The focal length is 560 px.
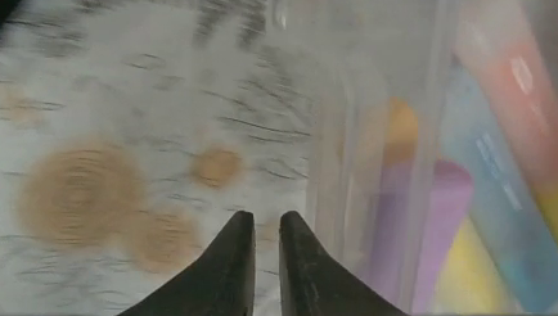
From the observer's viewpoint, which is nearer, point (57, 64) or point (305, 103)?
point (57, 64)

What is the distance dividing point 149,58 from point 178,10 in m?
0.020

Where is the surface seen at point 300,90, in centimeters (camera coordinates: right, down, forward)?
(0.9, -2.9, 24.1)

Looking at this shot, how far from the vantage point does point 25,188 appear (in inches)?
7.82

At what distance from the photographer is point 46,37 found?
186 millimetres

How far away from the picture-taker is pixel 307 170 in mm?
258

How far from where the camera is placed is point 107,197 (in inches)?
8.46

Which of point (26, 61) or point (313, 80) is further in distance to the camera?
point (313, 80)

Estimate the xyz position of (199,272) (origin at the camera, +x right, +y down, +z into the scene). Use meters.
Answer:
(-0.014, 0.020, 0.098)

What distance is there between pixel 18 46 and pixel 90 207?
0.065 meters

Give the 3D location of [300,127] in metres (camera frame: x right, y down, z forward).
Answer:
(0.009, -0.013, 0.248)

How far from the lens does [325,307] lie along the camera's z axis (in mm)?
82

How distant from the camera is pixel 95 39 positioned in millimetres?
193

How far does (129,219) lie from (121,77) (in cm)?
5.8

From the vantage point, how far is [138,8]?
0.647 ft

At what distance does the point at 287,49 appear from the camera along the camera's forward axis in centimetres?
23.2

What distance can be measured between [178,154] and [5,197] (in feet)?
0.214

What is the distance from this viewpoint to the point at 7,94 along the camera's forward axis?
0.185 meters

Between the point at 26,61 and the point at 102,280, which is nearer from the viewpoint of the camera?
the point at 26,61

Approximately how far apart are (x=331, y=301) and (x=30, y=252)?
16.0 centimetres

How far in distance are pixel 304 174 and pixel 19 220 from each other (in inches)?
4.77
